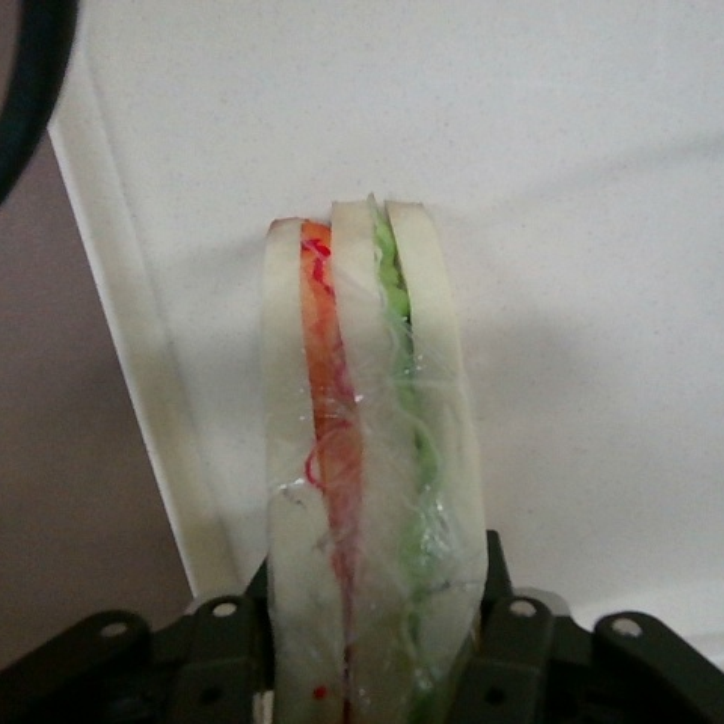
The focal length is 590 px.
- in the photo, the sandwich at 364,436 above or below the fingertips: above
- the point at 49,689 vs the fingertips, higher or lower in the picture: lower
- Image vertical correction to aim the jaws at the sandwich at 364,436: up
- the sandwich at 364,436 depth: 12.7 centimeters
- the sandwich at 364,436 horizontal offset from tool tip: left 0.3 centimeters
